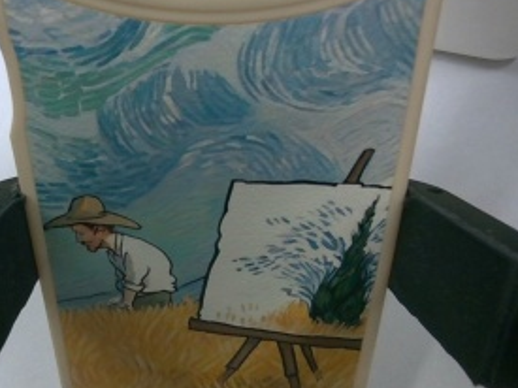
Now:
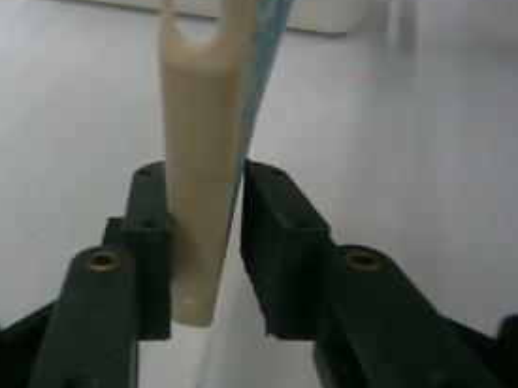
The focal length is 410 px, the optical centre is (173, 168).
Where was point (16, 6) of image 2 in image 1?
hidden
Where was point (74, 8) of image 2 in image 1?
hidden
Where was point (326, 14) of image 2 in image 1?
[486, 37]
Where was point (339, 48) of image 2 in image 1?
[499, 78]
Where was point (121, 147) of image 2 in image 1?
hidden
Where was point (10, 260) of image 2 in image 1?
hidden
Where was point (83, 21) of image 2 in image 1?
hidden
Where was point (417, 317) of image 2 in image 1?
on the gripper
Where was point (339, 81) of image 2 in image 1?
[492, 122]
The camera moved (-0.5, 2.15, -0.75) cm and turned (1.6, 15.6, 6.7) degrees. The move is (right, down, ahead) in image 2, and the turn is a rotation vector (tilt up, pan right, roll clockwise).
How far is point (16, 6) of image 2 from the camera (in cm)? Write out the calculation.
In image 1: hidden, so can't triangulate
Depth by eye ≈ 33.7 cm
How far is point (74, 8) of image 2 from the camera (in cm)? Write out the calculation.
In image 1: hidden, so can't triangulate
Depth by eye ≈ 33.0 cm
